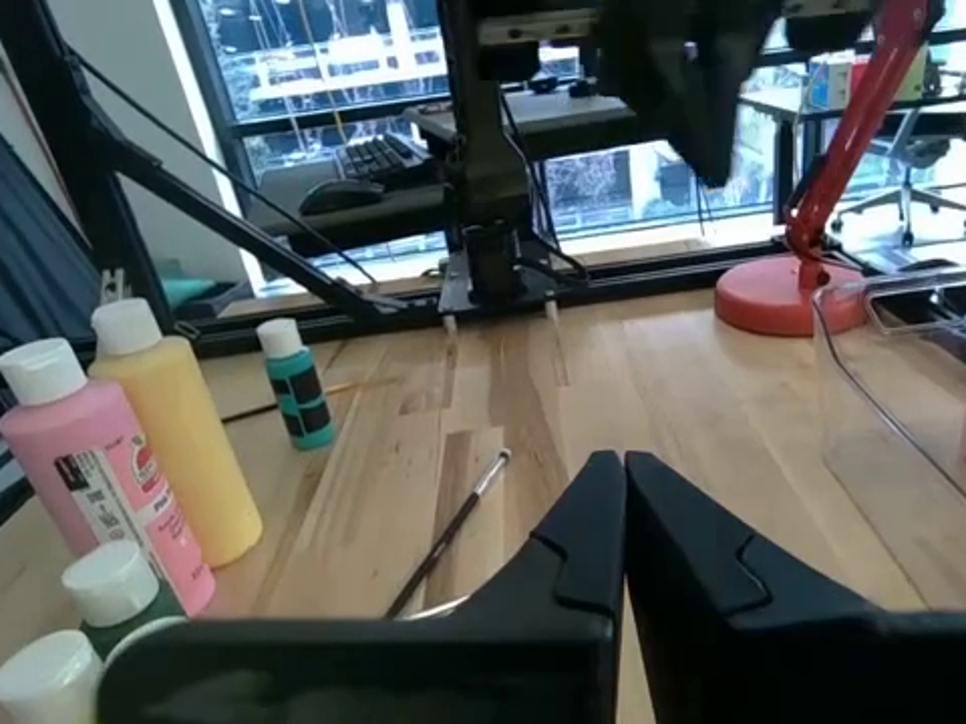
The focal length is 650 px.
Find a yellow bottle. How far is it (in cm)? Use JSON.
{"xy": [145, 360], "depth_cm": 34.0}
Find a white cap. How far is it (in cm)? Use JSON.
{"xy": [39, 365], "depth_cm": 29.0}
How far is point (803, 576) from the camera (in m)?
0.063
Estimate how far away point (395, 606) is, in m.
0.346
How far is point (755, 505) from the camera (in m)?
0.388
